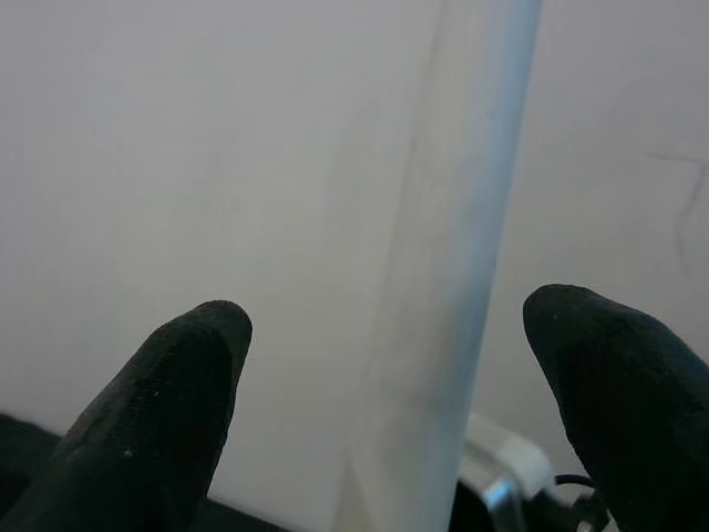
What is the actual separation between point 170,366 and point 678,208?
41.8 cm

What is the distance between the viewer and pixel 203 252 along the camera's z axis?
1.528ft

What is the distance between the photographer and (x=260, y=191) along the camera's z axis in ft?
1.46

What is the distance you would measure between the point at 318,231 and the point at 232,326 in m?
0.34

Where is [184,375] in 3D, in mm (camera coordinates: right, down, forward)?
(-28, 18, 72)

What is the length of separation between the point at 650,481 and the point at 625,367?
1.6 cm

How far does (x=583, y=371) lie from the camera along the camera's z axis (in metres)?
0.08

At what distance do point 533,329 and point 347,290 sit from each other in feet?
1.08

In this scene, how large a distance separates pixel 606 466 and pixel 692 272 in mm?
375

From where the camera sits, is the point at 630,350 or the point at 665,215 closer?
the point at 630,350

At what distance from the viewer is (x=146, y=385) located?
6.7cm

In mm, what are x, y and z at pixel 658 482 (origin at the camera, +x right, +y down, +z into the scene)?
(43, 31, 63)

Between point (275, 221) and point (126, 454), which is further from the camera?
point (275, 221)

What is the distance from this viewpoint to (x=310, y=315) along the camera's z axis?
1.440 ft

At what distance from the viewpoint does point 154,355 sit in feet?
0.24

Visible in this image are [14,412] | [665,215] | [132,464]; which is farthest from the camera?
[14,412]

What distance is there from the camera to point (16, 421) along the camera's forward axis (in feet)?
1.73

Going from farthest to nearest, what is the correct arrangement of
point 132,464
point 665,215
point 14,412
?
point 14,412 > point 665,215 > point 132,464

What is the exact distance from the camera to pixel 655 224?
368mm

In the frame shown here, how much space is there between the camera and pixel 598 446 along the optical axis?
7.6 cm

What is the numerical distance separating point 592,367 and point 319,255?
36.8cm

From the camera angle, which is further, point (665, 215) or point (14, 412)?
point (14, 412)

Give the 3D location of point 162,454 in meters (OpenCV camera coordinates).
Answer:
(-0.027, 0.026, 0.062)
